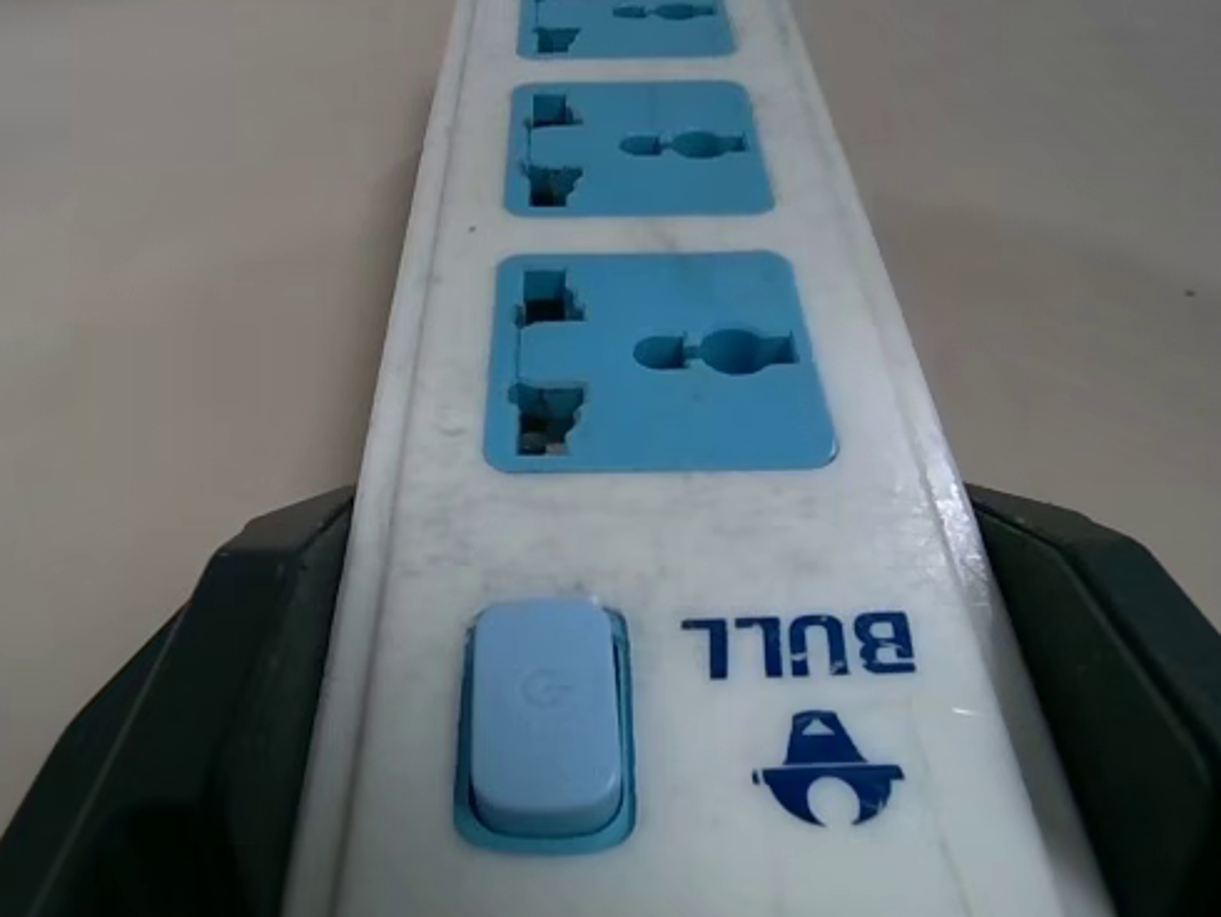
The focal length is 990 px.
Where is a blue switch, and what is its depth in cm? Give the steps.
Location: (544, 726)
Opposite edges: (545, 599), (545, 850)
Span in the image = 850 - 599 = 251 px
Physical span ≈ 1.8 cm
Distance = focal length × physical span / span in the image = 990 × 1.8 / 251 = 7.1 cm
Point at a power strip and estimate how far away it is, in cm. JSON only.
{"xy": [666, 581], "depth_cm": 8.0}
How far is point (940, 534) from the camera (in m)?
0.083
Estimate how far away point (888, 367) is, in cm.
9.8
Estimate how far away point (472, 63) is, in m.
0.146
